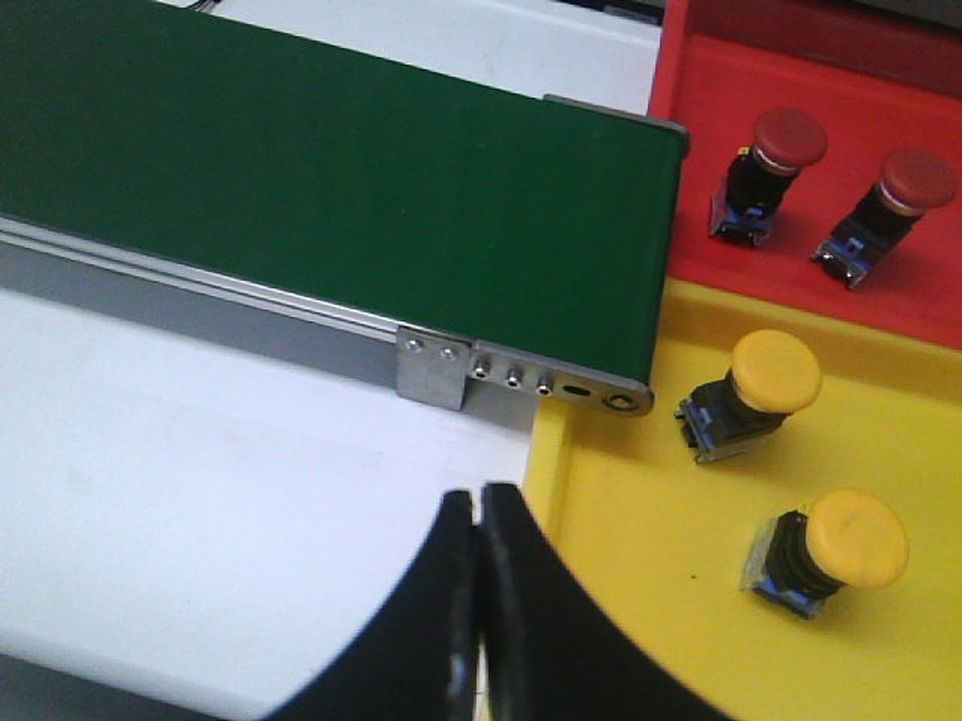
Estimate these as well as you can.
the red cap located at [789, 135] width across: 3.5 centimetres
3D dist the red tray located at [877, 75] to the yellow tray located at [653, 526]: 37.3 centimetres
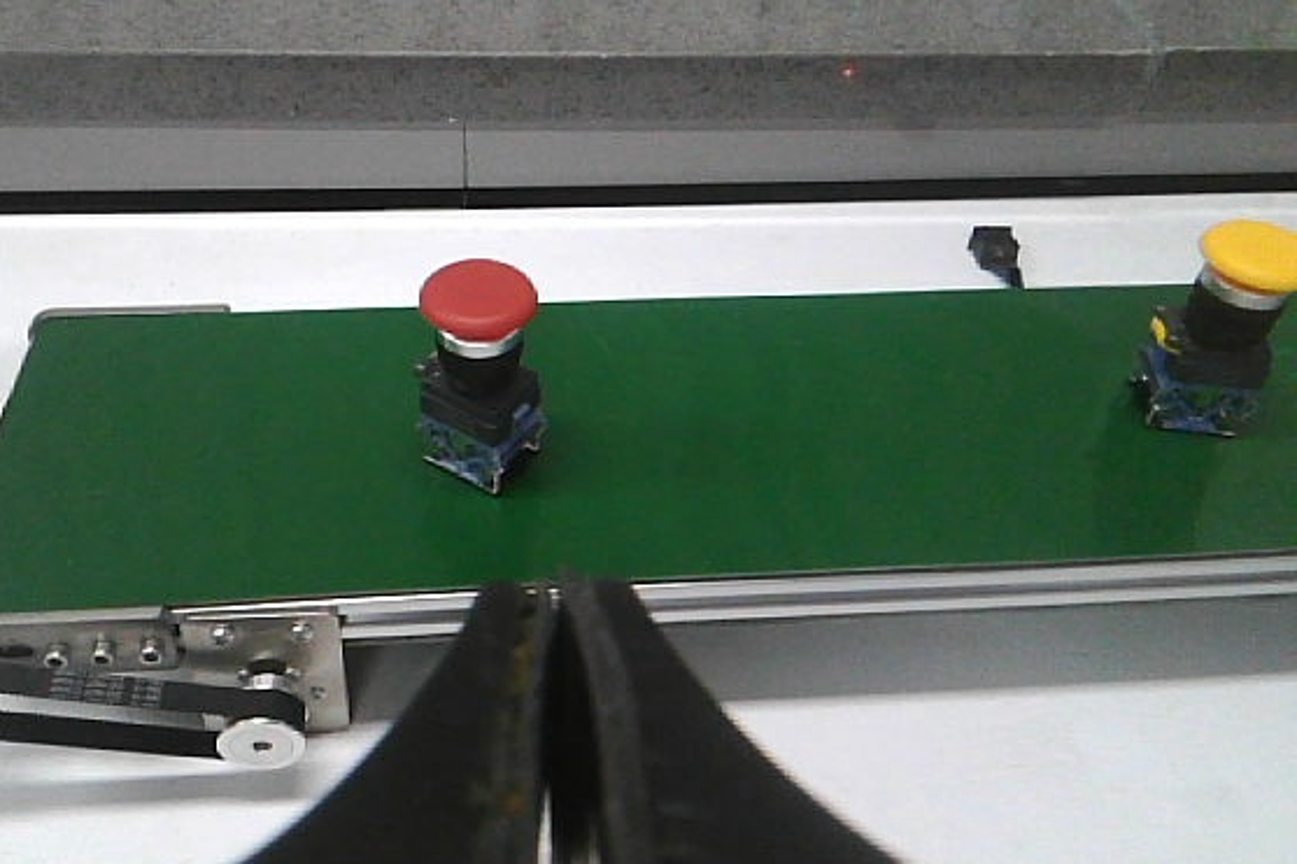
the red button located at [476, 299] width across: 3.7 centimetres
3D dist the red button located at [476, 299] to the yellow button located at [1253, 252]: 26.6 centimetres
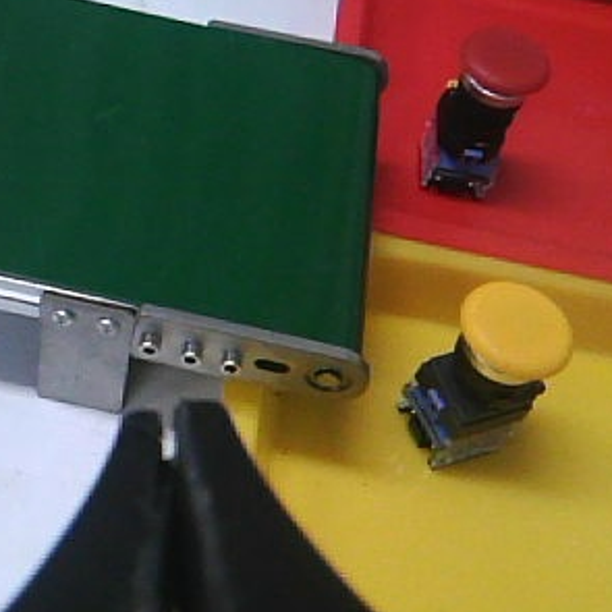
the yellow button width across: 3.6 centimetres
